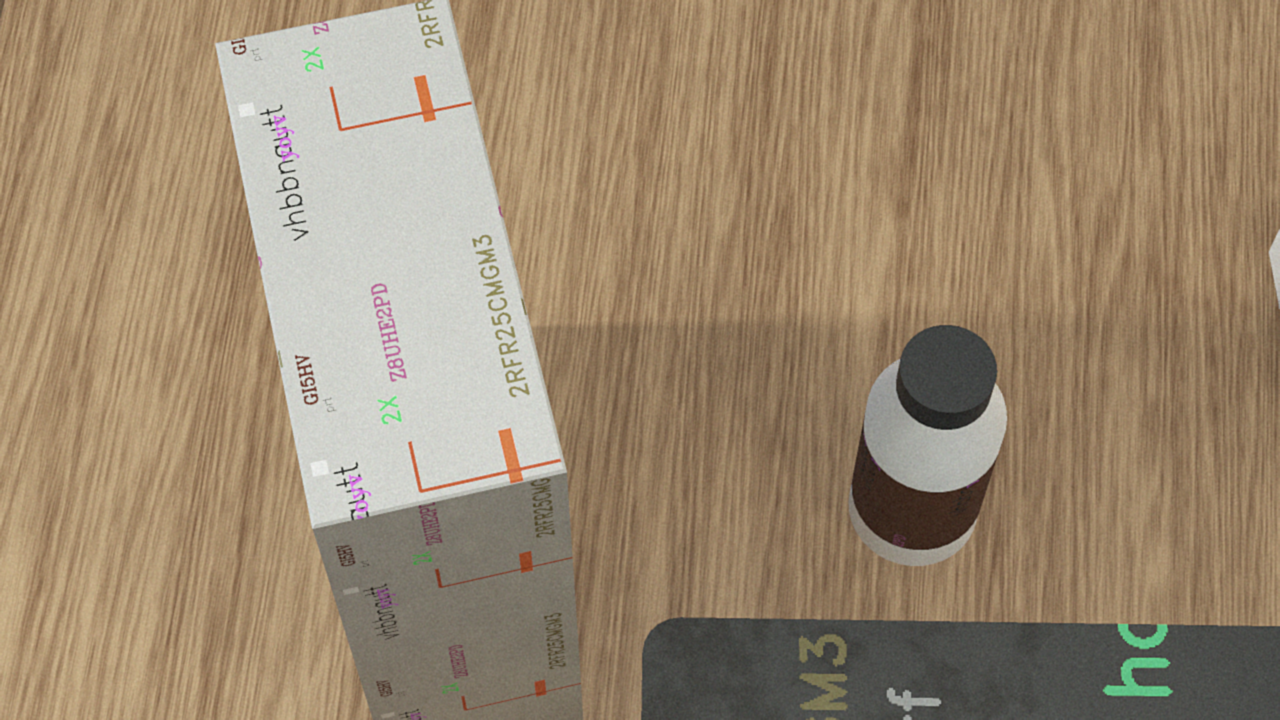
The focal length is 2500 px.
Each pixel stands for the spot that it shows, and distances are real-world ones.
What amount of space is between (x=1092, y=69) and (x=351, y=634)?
39.2cm

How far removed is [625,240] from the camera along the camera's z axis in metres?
0.914

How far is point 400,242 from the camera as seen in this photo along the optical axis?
0.674 m

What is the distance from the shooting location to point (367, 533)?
2.132 feet

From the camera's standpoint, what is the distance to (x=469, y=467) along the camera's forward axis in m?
0.645

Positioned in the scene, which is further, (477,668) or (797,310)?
(797,310)

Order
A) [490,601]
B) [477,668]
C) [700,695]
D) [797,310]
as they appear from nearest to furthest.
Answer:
[490,601] < [477,668] < [700,695] < [797,310]

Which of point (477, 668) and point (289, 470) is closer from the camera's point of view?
point (477, 668)

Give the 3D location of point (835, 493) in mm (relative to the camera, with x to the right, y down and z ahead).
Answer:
(68, 46, 870)

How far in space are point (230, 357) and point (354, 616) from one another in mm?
217

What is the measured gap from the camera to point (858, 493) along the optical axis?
2.758 ft

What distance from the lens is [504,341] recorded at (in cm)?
66.1

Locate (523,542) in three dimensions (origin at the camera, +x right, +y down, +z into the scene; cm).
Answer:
(-3.2, 5.0, 68.1)

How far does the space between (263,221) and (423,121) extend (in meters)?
0.053

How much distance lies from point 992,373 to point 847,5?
238mm

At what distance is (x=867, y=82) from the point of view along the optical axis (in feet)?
3.094

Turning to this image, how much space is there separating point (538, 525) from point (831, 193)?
0.288 metres

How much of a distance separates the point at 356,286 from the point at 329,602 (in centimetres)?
21.4

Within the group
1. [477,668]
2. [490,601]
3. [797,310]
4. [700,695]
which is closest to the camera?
[490,601]

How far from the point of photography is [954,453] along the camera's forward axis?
0.783 meters

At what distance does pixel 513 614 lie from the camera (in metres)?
0.729

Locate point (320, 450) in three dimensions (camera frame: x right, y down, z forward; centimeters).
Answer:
(-8.3, 2.3, 64.7)

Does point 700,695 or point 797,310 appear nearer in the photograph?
point 700,695
